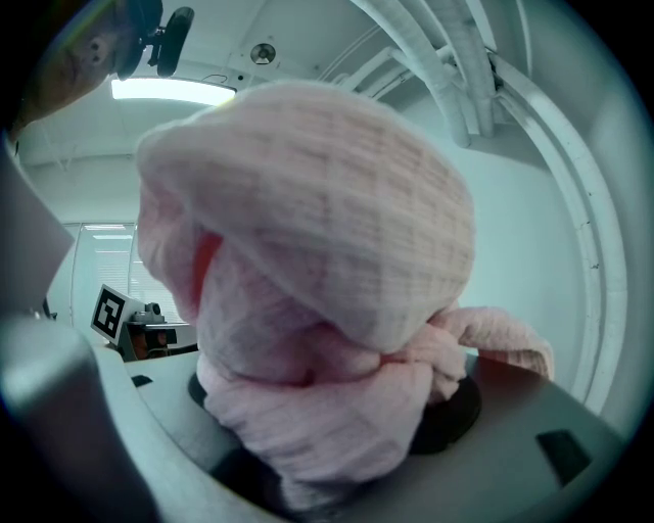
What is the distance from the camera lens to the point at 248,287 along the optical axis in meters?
0.06

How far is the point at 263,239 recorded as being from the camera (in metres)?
0.05

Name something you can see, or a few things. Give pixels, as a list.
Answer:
- pink clothes [307, 295]
